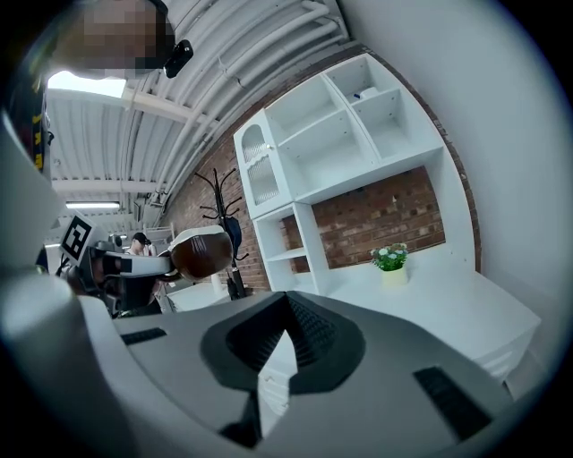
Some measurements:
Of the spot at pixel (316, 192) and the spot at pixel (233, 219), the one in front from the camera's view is the spot at pixel (316, 192).
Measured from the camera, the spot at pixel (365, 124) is 59.9 centimeters away.
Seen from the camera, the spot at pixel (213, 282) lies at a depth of 120.9 centimeters.
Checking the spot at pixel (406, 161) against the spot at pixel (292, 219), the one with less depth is the spot at pixel (406, 161).
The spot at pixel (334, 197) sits 84.7 centimeters from the camera.
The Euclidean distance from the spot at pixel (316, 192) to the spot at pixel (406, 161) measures 41.7 centimeters.
